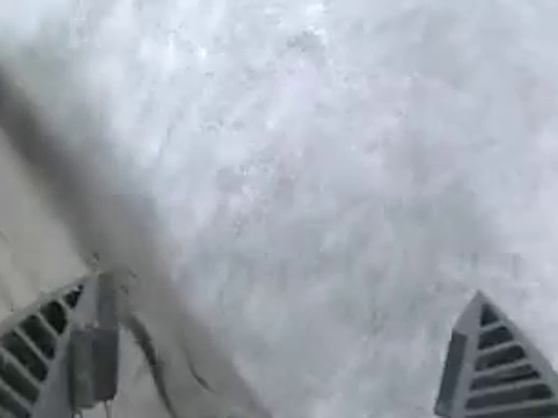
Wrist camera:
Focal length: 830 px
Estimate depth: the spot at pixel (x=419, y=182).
Approx. 220 mm
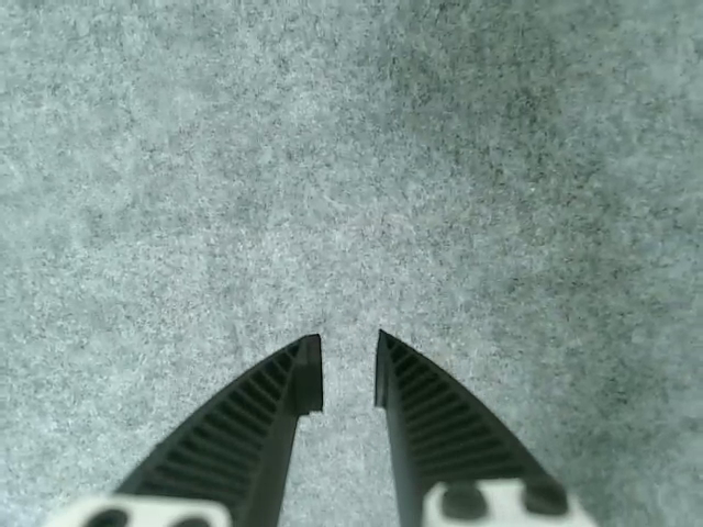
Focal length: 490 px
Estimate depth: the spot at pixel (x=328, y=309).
Approx. 237 mm
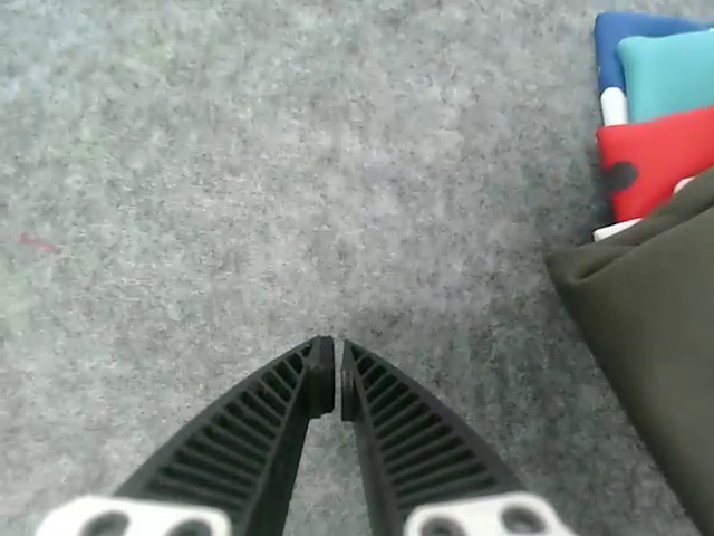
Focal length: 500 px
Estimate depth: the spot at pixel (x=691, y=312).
Approx. 106 mm
